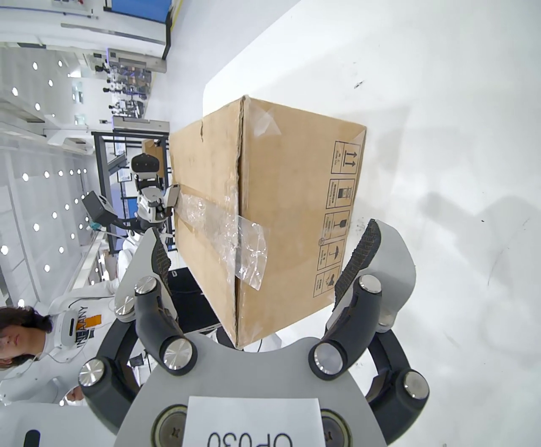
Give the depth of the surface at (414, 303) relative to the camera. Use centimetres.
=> ~20.1 cm
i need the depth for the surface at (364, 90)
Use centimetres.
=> ~21.5 cm
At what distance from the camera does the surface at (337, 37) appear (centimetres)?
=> ~23.1 cm
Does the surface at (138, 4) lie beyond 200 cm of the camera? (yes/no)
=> yes
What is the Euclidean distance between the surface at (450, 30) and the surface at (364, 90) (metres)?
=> ~0.087 m
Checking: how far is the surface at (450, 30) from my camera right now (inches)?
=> ~5.6 in
